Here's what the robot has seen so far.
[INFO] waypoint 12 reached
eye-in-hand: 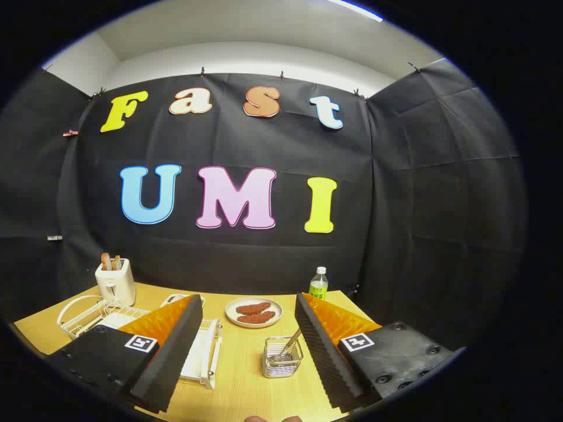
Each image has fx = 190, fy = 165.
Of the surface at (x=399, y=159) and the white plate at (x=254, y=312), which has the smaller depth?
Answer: The white plate at (x=254, y=312).
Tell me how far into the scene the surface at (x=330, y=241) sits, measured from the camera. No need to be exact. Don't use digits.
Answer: Nine hundred forty-eight millimetres.
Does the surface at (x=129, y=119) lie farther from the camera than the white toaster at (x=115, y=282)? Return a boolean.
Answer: True
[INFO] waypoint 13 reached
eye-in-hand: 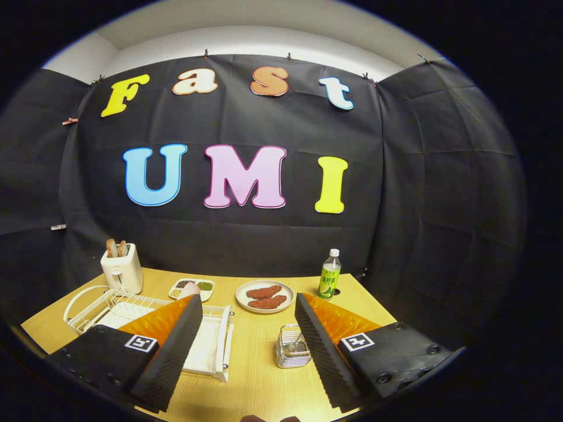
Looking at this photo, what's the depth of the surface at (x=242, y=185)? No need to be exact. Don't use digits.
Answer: Seven hundred eighty-seven millimetres.
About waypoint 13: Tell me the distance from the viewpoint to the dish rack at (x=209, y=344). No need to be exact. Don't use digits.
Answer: Three hundred twenty-nine millimetres.
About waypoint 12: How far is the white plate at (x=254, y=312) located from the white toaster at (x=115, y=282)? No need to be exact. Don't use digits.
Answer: Four hundred ninety-four millimetres.
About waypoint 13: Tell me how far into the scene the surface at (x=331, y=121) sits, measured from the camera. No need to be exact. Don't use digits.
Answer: Eight hundred sixty-five millimetres.
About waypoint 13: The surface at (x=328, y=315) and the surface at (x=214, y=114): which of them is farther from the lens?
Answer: The surface at (x=214, y=114).
